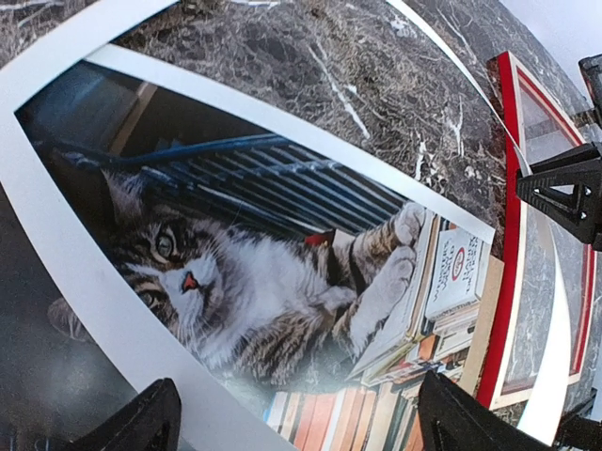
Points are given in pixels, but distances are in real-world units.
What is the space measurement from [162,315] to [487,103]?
1.252 ft

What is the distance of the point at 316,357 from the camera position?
19.9 centimetres

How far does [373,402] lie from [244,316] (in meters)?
0.12

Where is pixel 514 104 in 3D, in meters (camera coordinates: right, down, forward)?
(0.268, -0.146, 0.306)

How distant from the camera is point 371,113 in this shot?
23.7 cm

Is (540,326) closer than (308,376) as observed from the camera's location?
No

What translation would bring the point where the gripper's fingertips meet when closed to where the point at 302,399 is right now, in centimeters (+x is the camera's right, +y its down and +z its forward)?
(0.4, 6.1, 10.0)

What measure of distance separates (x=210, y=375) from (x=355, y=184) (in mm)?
155

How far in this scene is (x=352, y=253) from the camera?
8.41 inches

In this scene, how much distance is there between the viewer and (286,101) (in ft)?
0.69

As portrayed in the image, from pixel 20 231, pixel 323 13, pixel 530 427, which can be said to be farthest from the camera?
pixel 530 427

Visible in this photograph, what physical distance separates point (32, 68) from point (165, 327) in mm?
188

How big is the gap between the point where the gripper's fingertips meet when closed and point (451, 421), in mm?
47

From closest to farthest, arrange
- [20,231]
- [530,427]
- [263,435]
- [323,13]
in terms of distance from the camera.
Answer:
[20,231] → [263,435] → [323,13] → [530,427]

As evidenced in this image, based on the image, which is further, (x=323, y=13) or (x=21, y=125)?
(x=323, y=13)

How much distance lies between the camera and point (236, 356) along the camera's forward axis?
180 mm

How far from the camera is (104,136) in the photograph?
6.30 inches

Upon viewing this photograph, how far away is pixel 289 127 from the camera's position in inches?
7.95

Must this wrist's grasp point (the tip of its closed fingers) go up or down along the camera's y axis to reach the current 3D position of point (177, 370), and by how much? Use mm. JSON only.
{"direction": "down", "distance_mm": 29}

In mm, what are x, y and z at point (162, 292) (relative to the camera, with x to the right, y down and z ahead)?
(-73, 37, 168)

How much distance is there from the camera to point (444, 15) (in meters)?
0.30

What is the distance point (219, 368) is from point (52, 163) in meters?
0.15

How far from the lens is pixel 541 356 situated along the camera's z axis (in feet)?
1.06

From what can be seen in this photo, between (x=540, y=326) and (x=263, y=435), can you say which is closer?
(x=263, y=435)

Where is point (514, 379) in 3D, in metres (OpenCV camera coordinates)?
(0.266, 0.184, 0.294)

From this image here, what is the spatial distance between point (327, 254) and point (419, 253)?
0.08 metres

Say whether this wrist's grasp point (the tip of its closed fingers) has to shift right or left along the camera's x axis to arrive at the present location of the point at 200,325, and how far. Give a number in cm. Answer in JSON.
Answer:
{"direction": "left", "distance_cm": 5.5}
